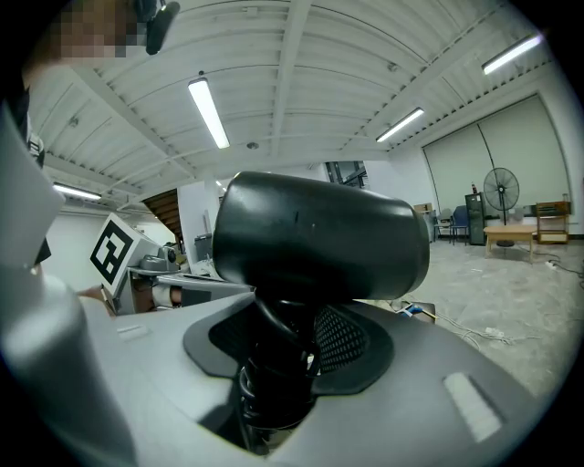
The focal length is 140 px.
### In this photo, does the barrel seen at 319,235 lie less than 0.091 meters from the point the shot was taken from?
Yes

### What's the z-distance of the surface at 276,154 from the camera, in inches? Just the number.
111.9

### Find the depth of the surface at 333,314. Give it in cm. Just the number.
7.0

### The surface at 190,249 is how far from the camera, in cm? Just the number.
290.2

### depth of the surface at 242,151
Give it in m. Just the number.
2.594

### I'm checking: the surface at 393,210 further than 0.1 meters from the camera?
No

